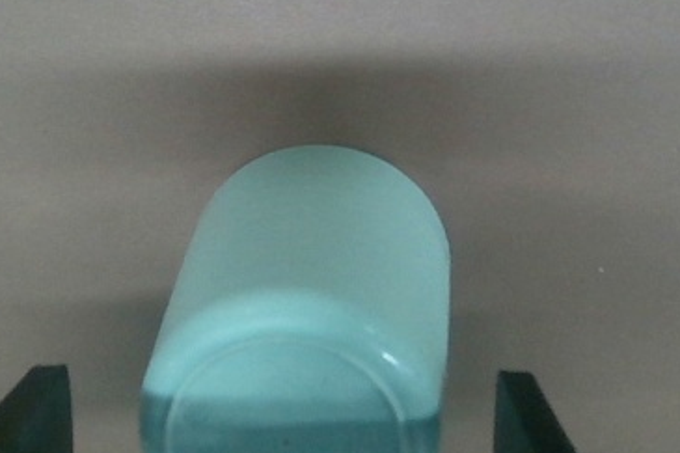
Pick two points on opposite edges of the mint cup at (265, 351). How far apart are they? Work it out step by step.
Physical size ~ 5.5 cm
Opposite edges: (154, 341), (445, 368)
Size in pixels = sqrt((445 - 154)**2 + (368 - 341)**2) = 292 px
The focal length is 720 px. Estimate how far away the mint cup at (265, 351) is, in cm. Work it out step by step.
Distance = focal length * physical size / size in pixels = 720 * 5.5 / 292 = 13.6 cm
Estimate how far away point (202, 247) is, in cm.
17.0
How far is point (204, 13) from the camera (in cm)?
19.7
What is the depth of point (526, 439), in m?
0.12
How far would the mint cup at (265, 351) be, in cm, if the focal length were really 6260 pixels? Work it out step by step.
Distance = focal length * physical size / size in pixels = 6260 * 5.5 / 292 = 117.9 cm
